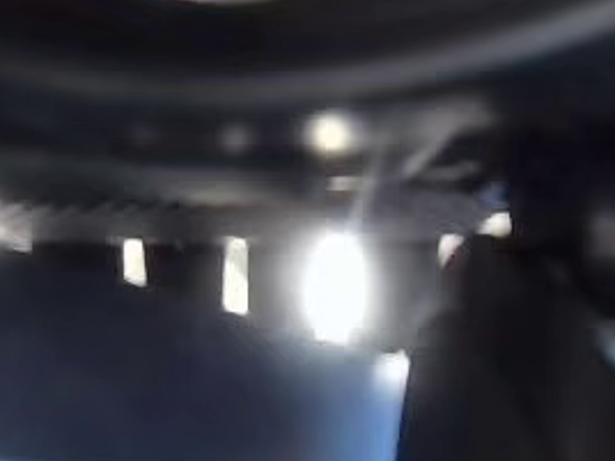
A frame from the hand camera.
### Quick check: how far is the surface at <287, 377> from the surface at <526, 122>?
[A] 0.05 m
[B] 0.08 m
A

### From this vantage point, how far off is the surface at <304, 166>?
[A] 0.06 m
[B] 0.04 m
A

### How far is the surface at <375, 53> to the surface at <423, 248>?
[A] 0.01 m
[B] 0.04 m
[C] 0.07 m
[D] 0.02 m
B

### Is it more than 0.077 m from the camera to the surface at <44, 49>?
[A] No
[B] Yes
A

